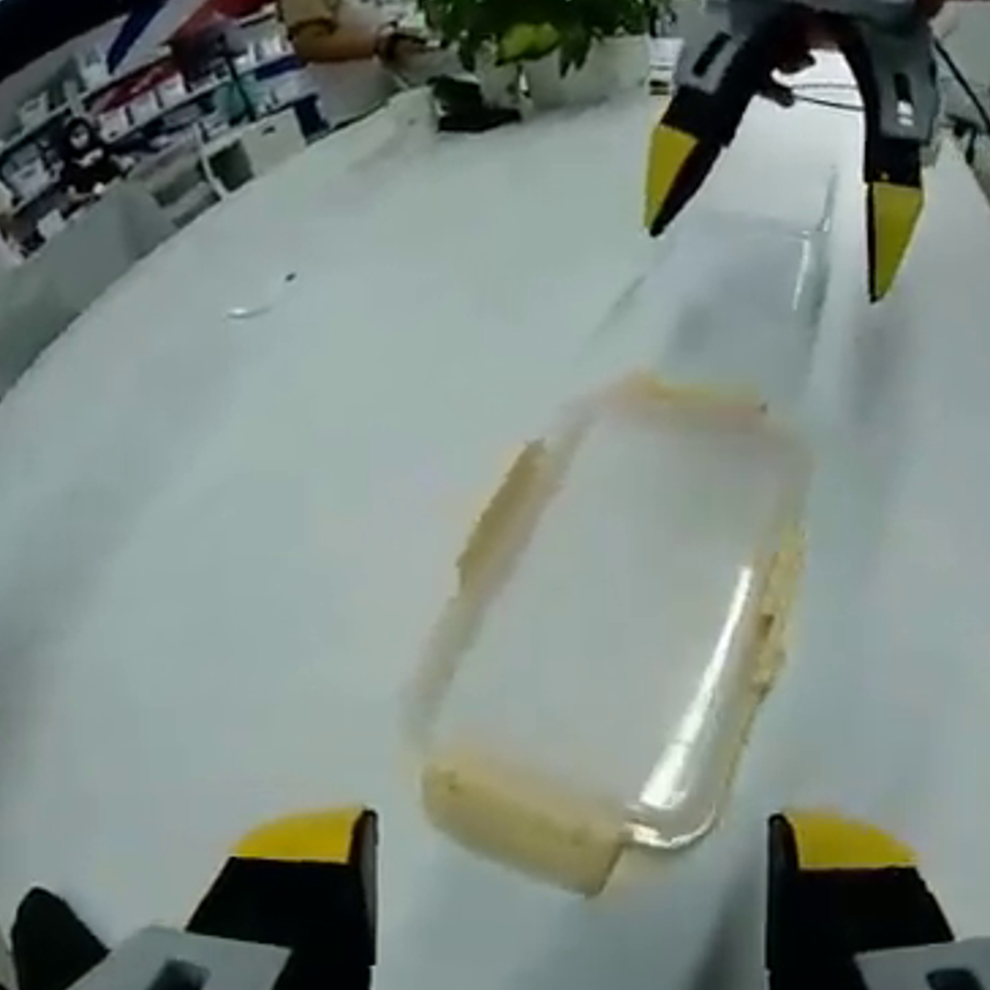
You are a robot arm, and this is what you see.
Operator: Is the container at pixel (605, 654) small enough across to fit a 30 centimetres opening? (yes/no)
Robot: Yes.
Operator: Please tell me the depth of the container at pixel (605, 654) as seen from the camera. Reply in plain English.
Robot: 19 centimetres or so.
